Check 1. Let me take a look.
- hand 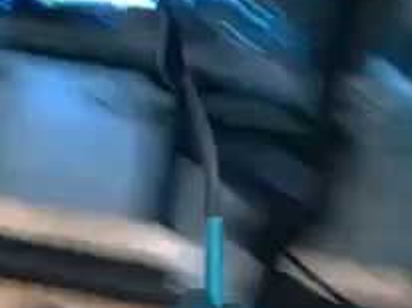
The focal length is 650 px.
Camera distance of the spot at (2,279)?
25.3 inches
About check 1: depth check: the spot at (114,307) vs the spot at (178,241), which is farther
The spot at (178,241)
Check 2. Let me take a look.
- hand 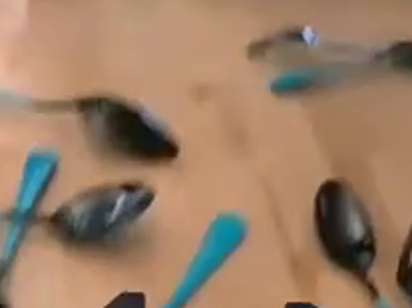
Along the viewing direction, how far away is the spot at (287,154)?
16.2 inches
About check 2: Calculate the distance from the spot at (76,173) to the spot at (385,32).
13.1 inches
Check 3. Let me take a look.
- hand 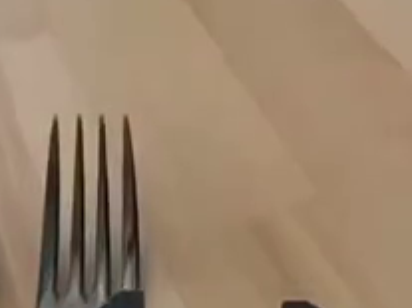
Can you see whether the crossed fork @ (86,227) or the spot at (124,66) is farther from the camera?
The spot at (124,66)
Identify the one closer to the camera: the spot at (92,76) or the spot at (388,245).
The spot at (388,245)
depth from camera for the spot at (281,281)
6.4 inches
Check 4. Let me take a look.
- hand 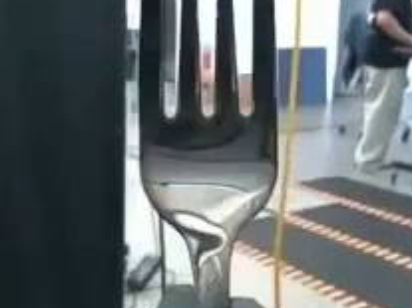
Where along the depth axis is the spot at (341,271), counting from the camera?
110.3 inches
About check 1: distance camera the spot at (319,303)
26.6 inches
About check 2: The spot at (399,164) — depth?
16.7 inches
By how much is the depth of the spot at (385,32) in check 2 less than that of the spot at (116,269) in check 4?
32.3 inches
